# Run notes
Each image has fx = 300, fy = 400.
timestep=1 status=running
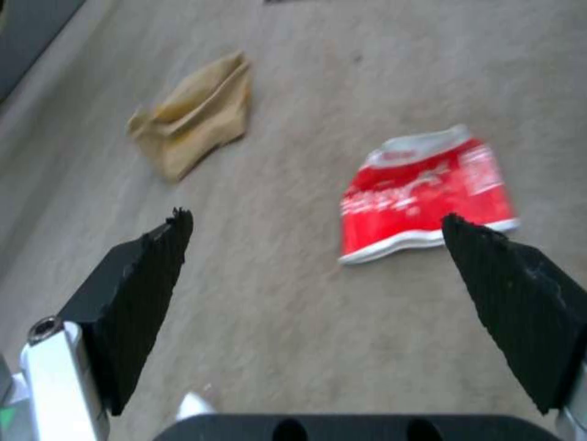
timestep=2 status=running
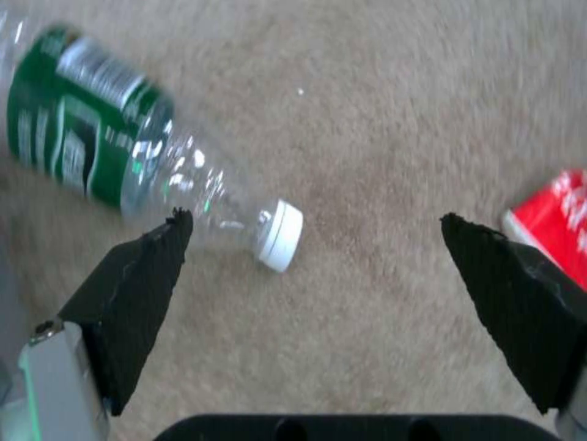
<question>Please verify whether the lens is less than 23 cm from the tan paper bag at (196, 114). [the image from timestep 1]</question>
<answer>no</answer>
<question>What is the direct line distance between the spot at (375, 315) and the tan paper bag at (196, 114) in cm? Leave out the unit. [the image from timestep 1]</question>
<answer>31.4</answer>
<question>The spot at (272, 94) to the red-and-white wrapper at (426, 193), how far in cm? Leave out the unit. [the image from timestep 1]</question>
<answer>26.6</answer>
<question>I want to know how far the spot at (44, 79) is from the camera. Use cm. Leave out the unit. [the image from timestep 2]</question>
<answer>13.8</answer>
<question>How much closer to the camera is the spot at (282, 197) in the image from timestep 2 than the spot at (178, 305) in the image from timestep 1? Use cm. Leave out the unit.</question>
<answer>14.4</answer>
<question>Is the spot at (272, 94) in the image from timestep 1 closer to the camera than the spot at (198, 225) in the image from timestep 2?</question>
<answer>no</answer>
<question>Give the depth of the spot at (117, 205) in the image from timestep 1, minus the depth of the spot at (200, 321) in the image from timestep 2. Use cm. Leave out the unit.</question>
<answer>26.4</answer>
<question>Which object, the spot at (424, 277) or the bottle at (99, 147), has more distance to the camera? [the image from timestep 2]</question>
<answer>spot at (424, 277)</answer>
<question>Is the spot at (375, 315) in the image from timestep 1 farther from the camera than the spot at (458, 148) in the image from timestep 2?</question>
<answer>yes</answer>
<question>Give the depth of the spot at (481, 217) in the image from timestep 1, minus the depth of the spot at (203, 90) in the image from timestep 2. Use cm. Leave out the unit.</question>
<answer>7.5</answer>
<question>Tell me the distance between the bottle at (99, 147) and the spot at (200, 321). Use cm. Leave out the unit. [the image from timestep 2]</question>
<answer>9.6</answer>
